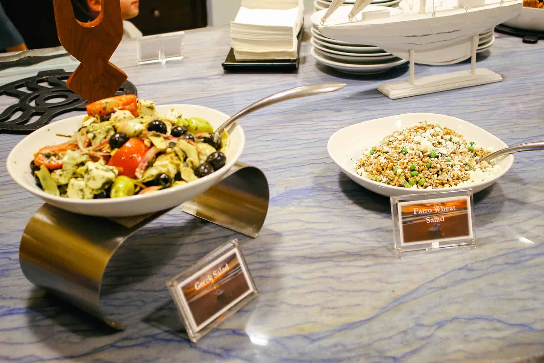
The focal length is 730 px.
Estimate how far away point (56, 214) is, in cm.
82.5
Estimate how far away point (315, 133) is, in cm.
120.5
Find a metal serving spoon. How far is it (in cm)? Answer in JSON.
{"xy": [283, 97], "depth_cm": 92.0}
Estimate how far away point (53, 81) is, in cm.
141.4
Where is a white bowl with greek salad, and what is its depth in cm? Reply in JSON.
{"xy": [127, 158], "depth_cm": 80.6}
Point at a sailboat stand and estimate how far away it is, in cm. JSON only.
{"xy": [439, 79], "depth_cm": 135.9}
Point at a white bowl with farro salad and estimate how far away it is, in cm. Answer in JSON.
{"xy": [416, 155], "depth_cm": 96.9}
